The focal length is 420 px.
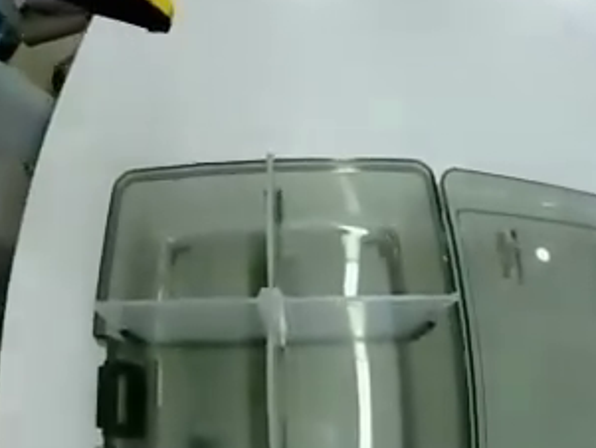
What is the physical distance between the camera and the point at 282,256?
0.177m

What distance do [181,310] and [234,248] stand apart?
0.203 ft

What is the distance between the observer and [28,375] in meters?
0.152

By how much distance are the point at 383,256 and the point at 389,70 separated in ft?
0.411

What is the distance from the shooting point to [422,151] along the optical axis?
0.682ft

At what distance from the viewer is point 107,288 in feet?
0.410

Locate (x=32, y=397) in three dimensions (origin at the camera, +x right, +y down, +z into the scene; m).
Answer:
(-0.119, 0.071, 0.148)

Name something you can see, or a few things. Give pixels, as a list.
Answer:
- clear divider (272, 242)

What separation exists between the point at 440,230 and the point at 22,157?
0.774 ft

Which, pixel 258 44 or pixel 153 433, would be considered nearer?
pixel 153 433

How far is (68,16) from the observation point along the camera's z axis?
876mm

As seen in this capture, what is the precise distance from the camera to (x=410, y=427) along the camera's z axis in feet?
0.466

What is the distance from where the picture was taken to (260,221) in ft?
0.583

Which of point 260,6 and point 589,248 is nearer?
point 589,248

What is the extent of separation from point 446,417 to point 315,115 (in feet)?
0.519

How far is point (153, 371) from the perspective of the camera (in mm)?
153

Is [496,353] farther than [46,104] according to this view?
No

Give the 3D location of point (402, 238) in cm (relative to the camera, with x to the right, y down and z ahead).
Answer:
(4.3, 0.5, 17.0)
